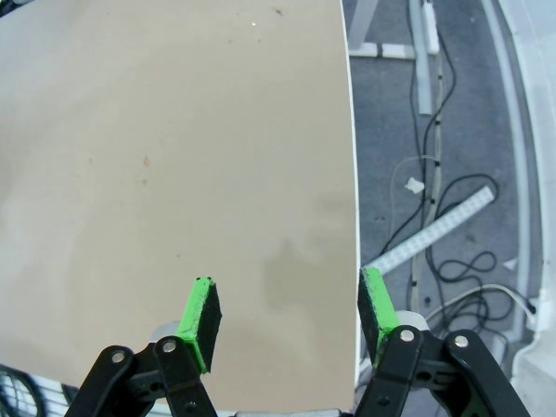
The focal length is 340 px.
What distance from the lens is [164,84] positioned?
0.351 meters

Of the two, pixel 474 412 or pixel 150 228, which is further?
pixel 150 228

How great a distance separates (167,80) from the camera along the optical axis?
35.1 cm

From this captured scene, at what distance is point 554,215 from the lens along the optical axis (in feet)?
3.258

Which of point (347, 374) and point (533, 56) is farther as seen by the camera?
point (533, 56)

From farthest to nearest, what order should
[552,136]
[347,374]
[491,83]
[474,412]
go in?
1. [491,83]
2. [552,136]
3. [347,374]
4. [474,412]

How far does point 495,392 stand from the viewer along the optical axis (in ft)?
0.249

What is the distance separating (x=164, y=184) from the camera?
348mm

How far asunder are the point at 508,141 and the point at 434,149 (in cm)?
36.6

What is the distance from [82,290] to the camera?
0.353 m

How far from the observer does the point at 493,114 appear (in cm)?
116.6

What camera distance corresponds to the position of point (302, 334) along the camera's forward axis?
340mm

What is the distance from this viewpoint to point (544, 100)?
1.003 m

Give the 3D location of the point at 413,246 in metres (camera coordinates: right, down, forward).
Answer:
(0.504, 0.141, 1.179)

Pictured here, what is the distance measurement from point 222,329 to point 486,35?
5.234 ft

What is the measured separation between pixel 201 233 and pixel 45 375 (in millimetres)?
328

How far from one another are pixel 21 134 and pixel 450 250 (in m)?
1.325

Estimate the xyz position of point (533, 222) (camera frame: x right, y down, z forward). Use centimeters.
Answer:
(105.3, 5.5, 110.5)

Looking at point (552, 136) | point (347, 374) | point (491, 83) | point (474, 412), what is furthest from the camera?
point (491, 83)

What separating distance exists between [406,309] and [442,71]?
0.963 metres

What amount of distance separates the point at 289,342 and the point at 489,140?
49.53 inches

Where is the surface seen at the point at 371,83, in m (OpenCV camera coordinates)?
(0.359, -0.484, 1.202)

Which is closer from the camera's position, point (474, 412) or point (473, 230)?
point (474, 412)
